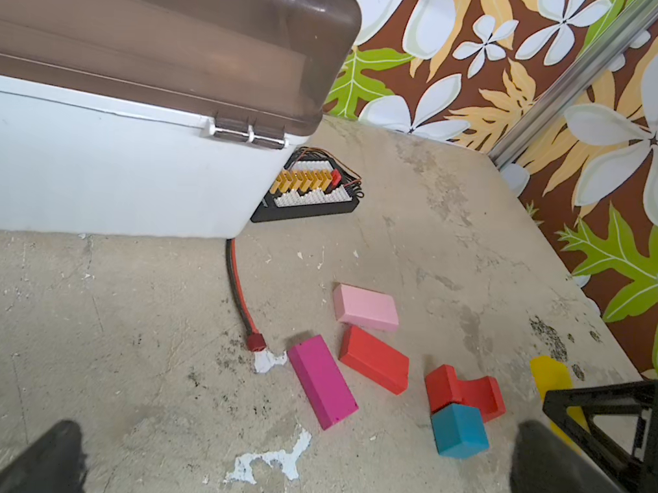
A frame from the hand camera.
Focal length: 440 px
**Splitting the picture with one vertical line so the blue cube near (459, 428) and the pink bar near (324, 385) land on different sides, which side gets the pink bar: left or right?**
Left

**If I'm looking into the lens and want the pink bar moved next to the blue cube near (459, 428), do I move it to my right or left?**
Left

